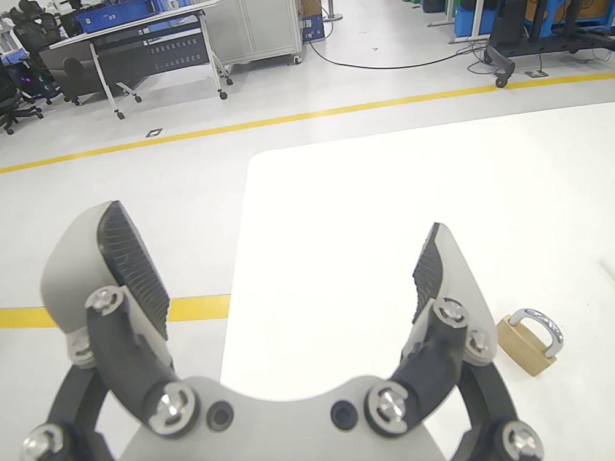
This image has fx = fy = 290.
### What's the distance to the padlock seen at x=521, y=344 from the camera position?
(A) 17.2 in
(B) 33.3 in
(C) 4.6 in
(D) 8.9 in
D

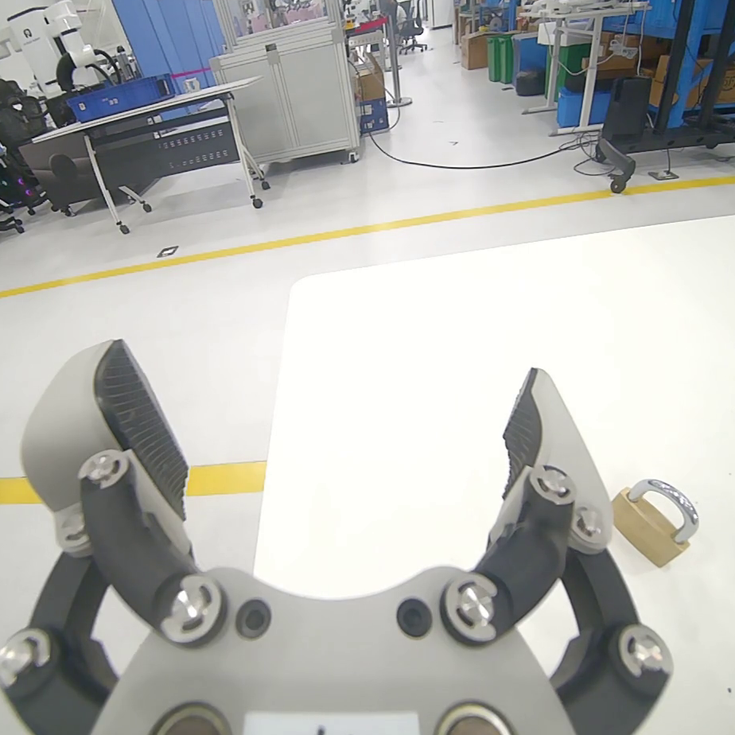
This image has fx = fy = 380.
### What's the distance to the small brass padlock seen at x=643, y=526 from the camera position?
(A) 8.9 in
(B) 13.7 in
A

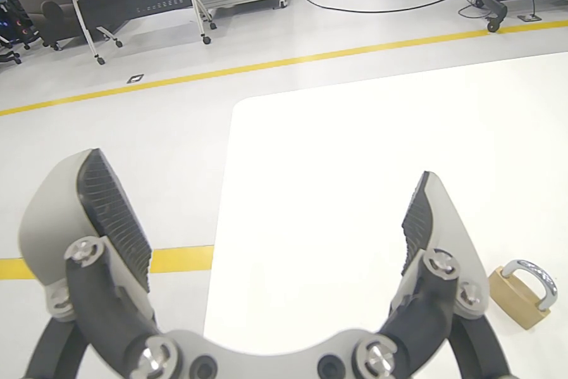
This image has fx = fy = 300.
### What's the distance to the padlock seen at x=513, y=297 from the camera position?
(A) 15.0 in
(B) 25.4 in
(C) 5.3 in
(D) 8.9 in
D

